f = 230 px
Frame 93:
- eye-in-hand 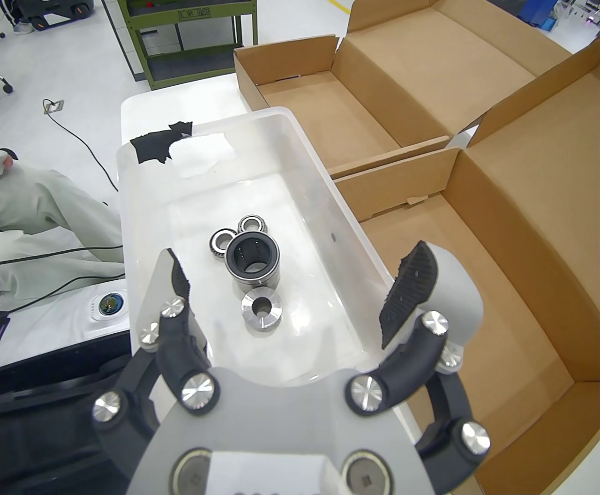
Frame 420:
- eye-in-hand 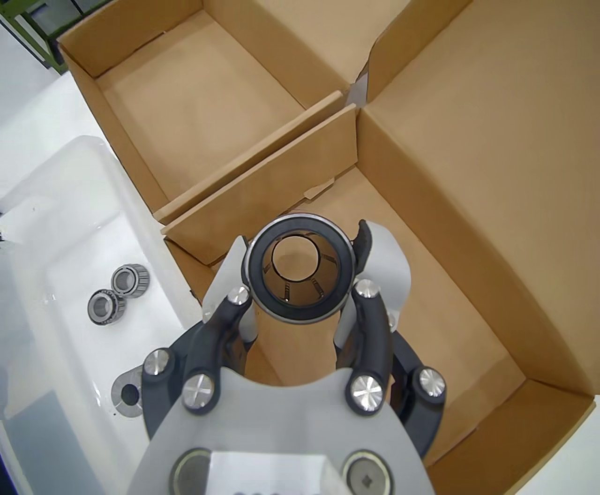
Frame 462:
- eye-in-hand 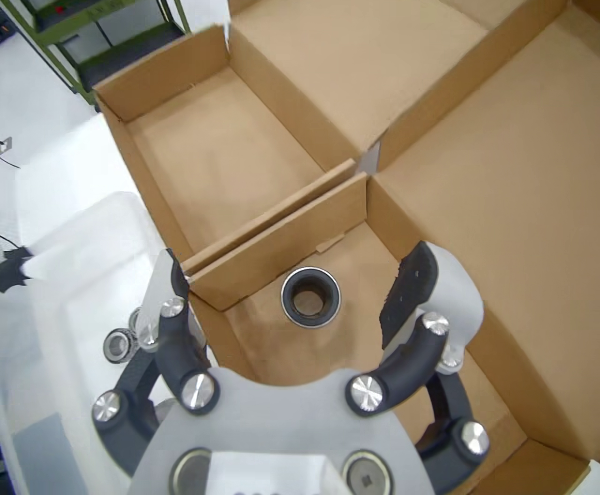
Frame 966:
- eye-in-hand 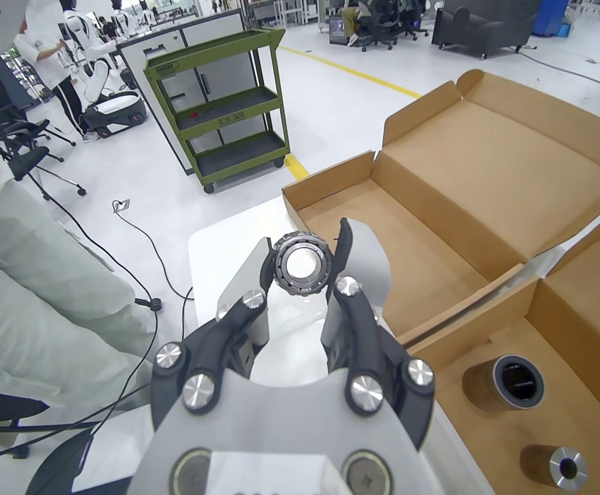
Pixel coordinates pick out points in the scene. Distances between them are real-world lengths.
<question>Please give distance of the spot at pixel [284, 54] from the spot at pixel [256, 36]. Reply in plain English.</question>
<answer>Approximately 2.950 m.</answer>
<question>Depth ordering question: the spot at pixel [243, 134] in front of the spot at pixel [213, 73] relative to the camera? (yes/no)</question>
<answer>No</answer>
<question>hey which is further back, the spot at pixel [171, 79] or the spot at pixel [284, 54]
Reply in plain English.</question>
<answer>the spot at pixel [284, 54]</answer>
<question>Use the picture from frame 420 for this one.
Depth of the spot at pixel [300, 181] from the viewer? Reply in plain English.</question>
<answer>Close to 0.222 m.</answer>
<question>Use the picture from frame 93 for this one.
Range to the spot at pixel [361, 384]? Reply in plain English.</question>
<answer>0.057 m from the camera.</answer>
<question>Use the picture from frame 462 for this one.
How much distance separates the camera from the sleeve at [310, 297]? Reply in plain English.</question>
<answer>That's 0.248 m.</answer>
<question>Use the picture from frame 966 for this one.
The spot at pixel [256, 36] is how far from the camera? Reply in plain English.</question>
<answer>It's about 1.021 m away.</answer>
